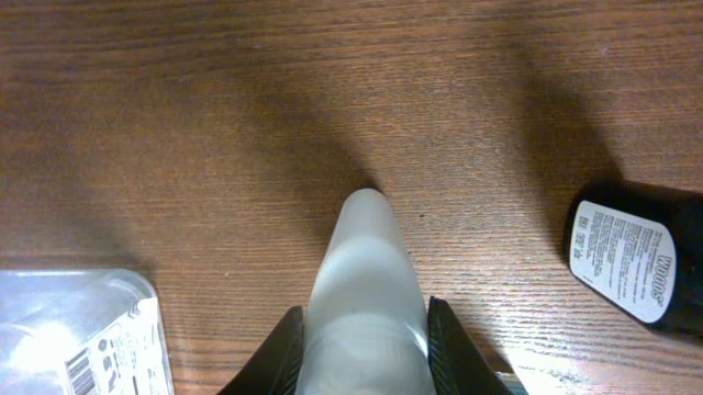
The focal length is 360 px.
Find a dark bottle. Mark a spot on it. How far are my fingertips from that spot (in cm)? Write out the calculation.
Where the fingertips would meet: pixel (347, 327), depth ≈ 9.5 cm
Dark bottle: pixel (633, 232), depth ≈ 12.9 cm
Ahead = object depth - fingertip depth = 12.9 - 9.5 = 3.4 cm
Right of the fingertips ≈ 10.4 cm
Down from the fingertips ≈ -2.2 cm
Distance = sqrt(ahead^2 + right^2 + down^2) = sqrt(3.4^2 + 10.4^2 + (-2.2)^2) = 11.2 cm
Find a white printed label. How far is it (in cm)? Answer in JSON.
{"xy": [623, 251], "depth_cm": 13.3}
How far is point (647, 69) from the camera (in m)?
0.161
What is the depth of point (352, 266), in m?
0.100
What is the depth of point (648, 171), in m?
0.168
